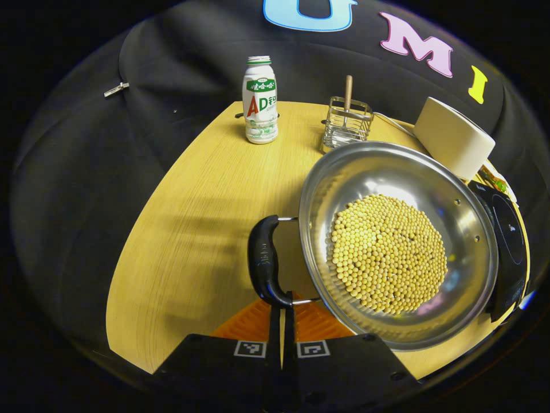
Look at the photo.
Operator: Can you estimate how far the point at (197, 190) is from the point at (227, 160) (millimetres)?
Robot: ~85 millimetres
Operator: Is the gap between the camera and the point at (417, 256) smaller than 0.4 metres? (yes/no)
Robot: Yes
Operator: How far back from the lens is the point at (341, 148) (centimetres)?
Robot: ~20.3 centimetres
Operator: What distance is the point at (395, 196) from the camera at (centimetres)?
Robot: ~23.9 centimetres
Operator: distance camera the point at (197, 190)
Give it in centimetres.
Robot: ~26.4 centimetres
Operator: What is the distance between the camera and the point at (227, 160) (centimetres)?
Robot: ~31.0 centimetres
